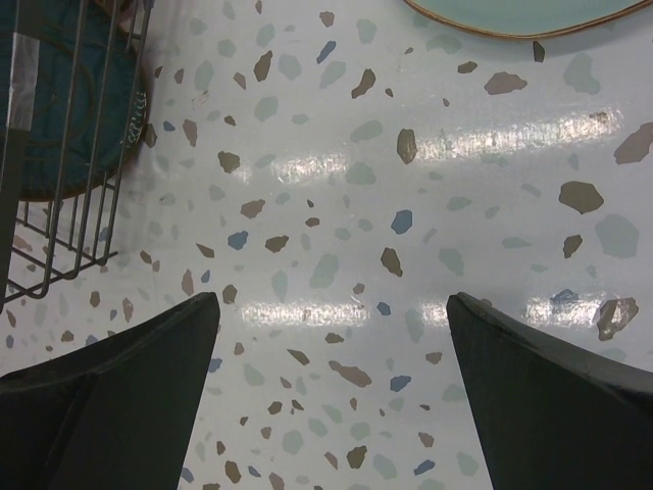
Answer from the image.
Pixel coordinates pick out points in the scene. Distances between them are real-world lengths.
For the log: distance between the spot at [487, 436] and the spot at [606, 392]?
2.2in
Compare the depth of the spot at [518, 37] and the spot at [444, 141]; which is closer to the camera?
The spot at [518, 37]
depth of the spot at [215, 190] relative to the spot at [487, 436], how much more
7.3in
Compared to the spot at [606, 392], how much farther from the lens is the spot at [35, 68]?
5.3in
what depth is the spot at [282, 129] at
10.6in
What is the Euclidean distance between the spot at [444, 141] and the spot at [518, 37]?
2.4in
